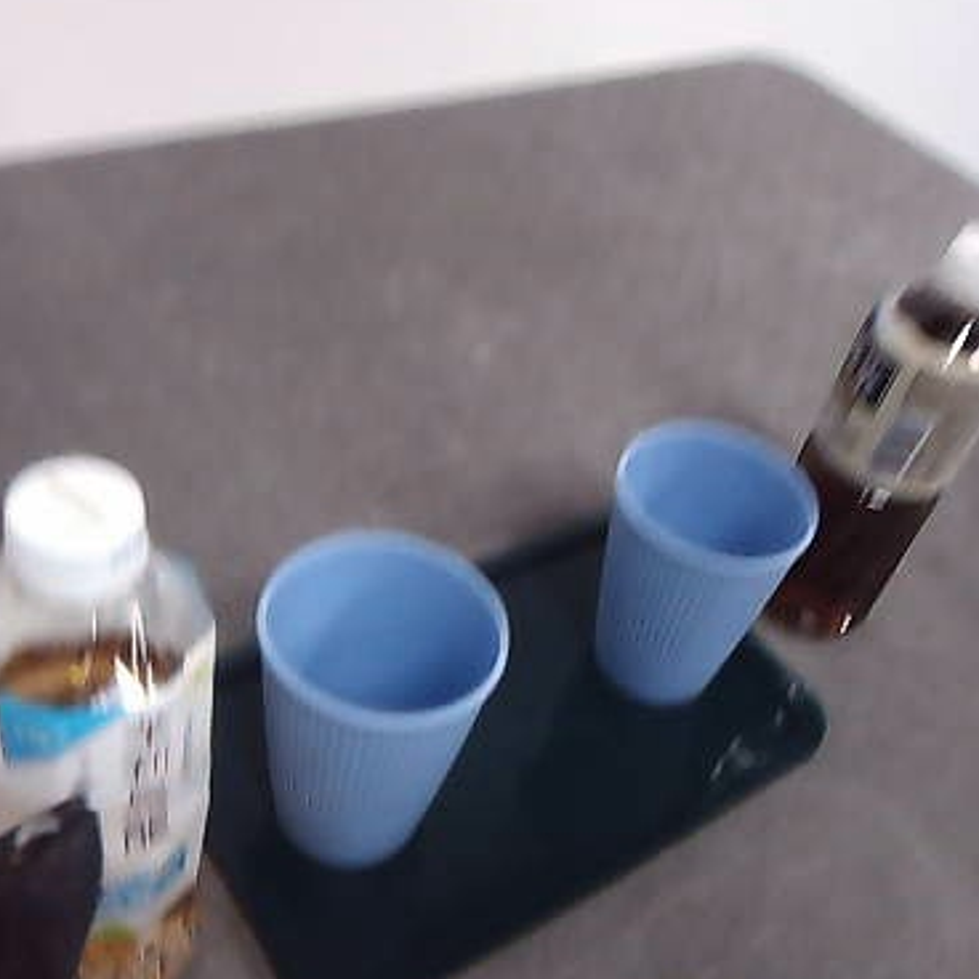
Prompt: how far ahead along the gripper direction is the white cap at (73, 506)
A: 367 mm B: 555 mm C: 243 mm D: 160 mm
Response: D

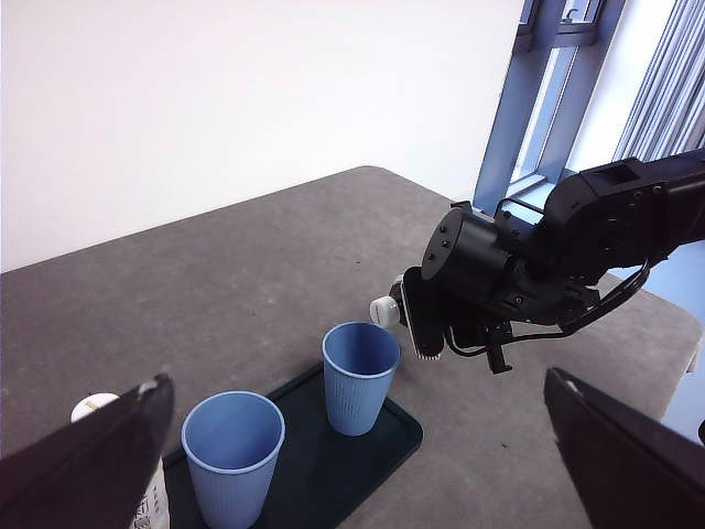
Prompt: how far ahead along the gripper direction is the white cap at (386, 314)
A: 805 mm B: 175 mm C: 375 mm
Response: C

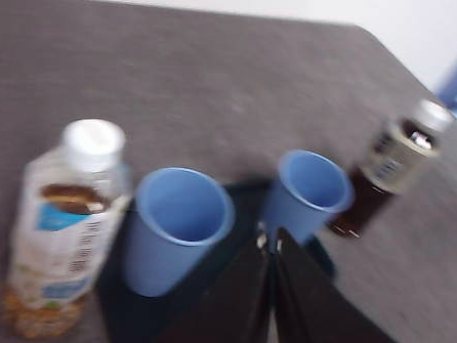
Prompt: how far ahead along the gripper direction is the white cap at (92, 141)
A: 158 mm B: 92 mm
Response: A

